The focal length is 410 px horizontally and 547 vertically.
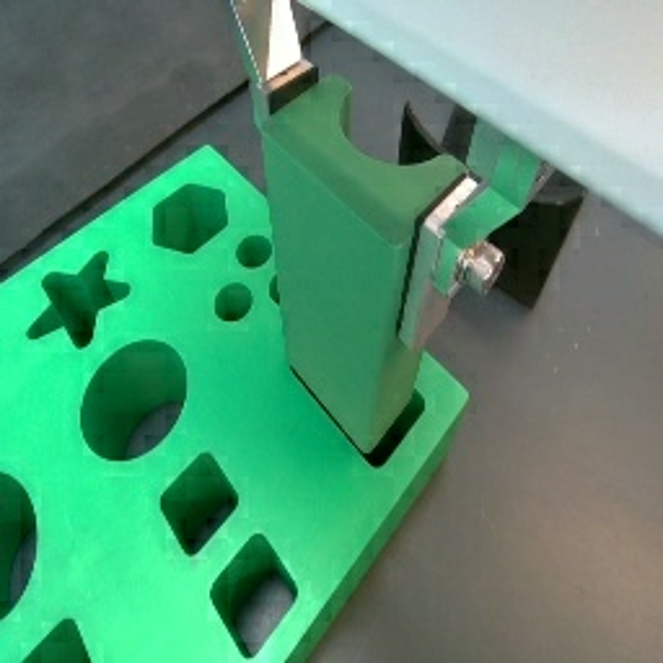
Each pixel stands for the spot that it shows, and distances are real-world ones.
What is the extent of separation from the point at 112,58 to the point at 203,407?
0.950 feet

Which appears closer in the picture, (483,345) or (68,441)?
(68,441)

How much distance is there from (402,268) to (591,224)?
295mm

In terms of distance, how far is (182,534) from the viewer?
20.0 cm

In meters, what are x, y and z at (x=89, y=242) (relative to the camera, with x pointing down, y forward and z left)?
(-0.044, 0.256, 0.149)

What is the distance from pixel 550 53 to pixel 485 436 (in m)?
0.21

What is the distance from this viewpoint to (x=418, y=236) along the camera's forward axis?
11.0 cm

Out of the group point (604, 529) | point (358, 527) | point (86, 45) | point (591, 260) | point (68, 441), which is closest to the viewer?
point (358, 527)

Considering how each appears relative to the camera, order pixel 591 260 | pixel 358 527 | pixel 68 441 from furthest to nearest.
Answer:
pixel 591 260
pixel 68 441
pixel 358 527

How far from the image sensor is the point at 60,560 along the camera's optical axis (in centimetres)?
16.8

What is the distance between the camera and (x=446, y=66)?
0.237ft

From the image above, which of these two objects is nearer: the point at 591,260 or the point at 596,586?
the point at 596,586

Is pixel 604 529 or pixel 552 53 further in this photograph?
pixel 604 529

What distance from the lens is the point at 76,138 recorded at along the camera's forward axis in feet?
1.11

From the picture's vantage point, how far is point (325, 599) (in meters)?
0.16

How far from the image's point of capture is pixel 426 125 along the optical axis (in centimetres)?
39.6

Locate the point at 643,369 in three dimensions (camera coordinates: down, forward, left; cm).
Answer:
(1.7, 26.3, -21.0)

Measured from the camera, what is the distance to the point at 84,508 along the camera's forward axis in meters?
0.18

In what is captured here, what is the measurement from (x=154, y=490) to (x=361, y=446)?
0.309 ft

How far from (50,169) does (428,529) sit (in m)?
0.35

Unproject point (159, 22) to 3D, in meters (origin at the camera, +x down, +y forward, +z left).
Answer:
(-0.219, 0.375, 0.154)

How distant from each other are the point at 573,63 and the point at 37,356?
25.0 centimetres

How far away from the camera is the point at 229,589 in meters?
0.18
